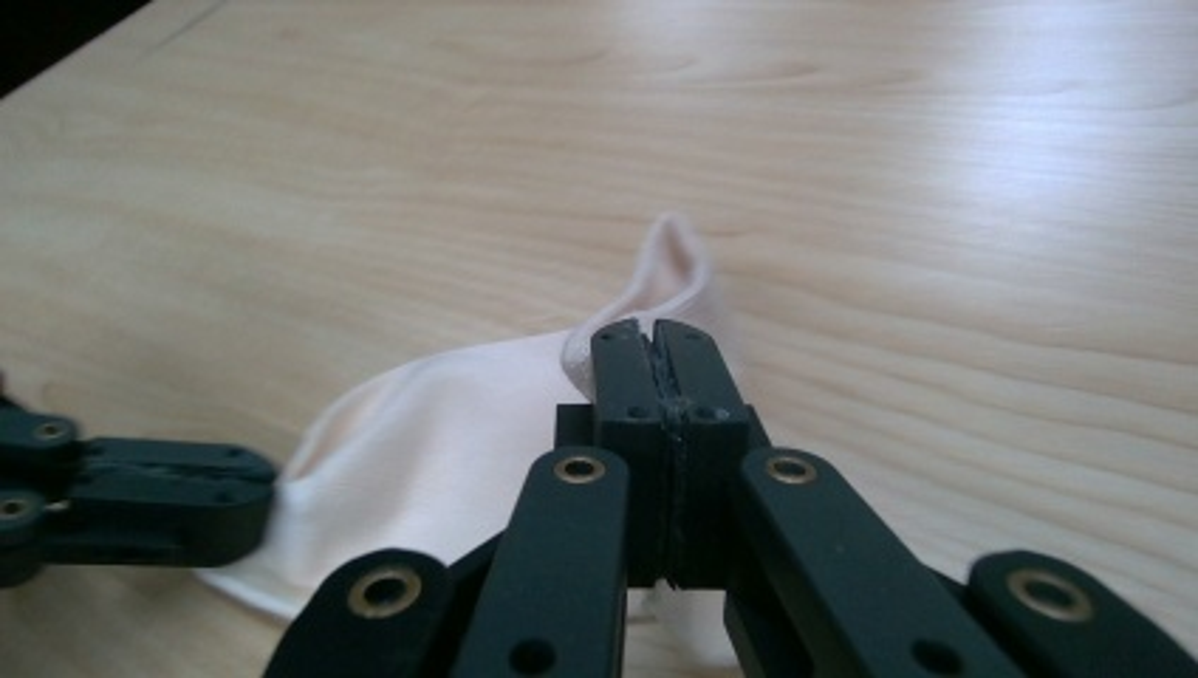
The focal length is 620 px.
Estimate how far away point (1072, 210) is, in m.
0.172
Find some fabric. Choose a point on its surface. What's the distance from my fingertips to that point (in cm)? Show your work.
Where the fingertips would meet: pixel (646, 374), depth ≈ 11.2 cm
Fabric: pixel (405, 473), depth ≈ 15.9 cm
Ahead = object depth − fingertip depth = 15.9 − 11.2 = 4.7 cm
Right of the fingertips ≈ -5.9 cm
Down from the fingertips ≈ 2.8 cm
Distance = √(ahead² + right² + down²) = √(4.7² + (-5.9)² + 2.8²) = 8.0 cm
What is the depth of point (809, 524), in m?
0.064
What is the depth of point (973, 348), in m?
0.153
